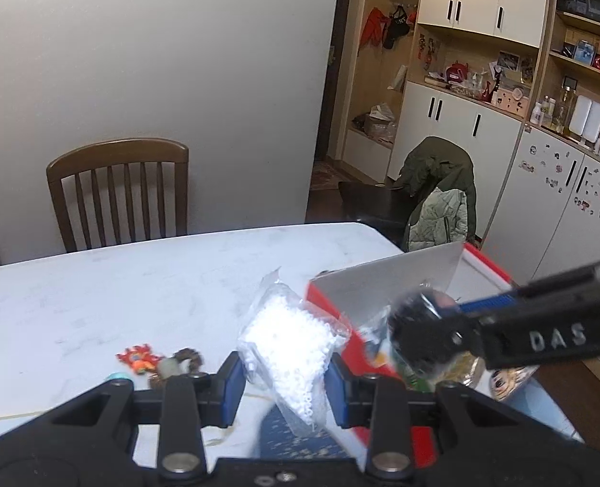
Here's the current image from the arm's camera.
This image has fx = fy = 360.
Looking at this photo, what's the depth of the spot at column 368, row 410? Approximately 10cm
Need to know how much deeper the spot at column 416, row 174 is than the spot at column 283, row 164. Approximately 23cm
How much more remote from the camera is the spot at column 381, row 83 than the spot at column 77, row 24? Approximately 207cm
